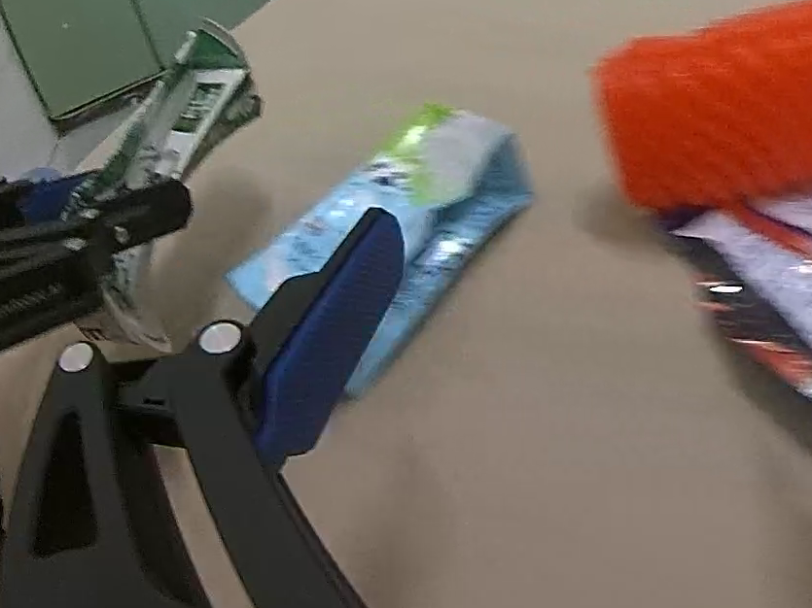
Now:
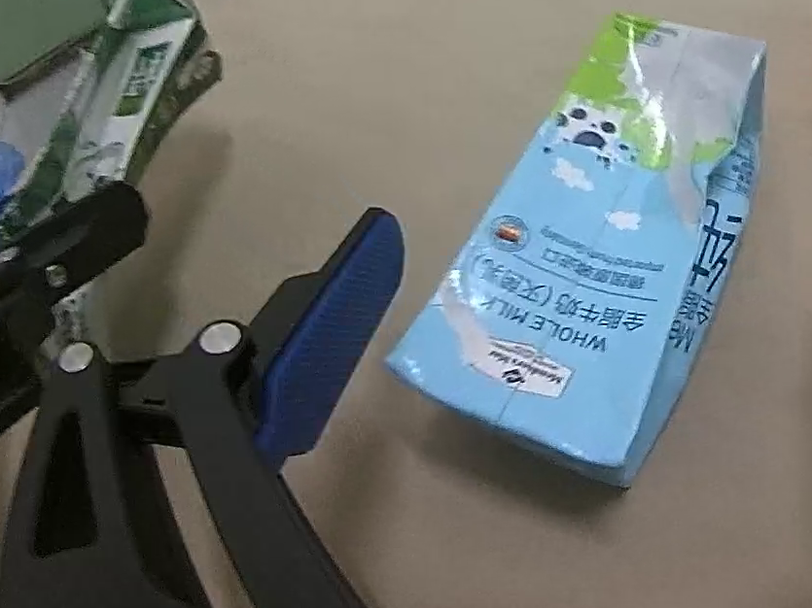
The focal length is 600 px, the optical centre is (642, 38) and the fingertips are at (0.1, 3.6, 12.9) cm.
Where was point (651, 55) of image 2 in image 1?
[440, 132]
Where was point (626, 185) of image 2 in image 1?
[401, 215]
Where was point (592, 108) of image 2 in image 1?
[394, 162]
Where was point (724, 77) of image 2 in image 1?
[479, 151]
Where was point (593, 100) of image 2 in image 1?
[396, 157]
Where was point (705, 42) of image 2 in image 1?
[477, 125]
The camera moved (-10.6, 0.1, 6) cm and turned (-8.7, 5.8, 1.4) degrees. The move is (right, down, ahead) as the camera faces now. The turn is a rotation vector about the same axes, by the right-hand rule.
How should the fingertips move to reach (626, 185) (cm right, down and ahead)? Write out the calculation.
Same point in image 1: (401, 215)
Lens distortion: too large to triangulate
Depth by eye ≈ 12.7 cm
Right of the camera = (x - centre x) × depth / focal length = (626 - 642) × 12.7 / 600 = -0.3 cm
Down from the camera = (y - centre y) × depth / focal length = (185 - 38) × 12.7 / 600 = 3.1 cm
Offset = (right, down, depth) - fingertips = (-0.3, 3.1, 12.7) - (0.1, 3.6, 12.9) = (-0.4, -0.5, -0.2) cm
Would the fingertips close on that exact spot? yes
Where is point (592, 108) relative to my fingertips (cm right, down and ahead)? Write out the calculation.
Same point in image 1: (394, 162)
Lens distortion: too large to triangulate
Depth by eye ≈ 14.3 cm
Right of the camera = (x - centre x) × depth / focal length = (592 - 642) × 14.3 / 600 = -1.2 cm
Down from the camera = (y - centre y) × depth / focal length = (108 - 38) × 14.3 / 600 = 1.7 cm
Offset = (right, down, depth) - fingertips = (-1.2, 1.7, 14.3) - (0.1, 3.6, 12.9) = (-1.3, -1.9, 1.4) cm
Would the fingertips close on that exact spot? no
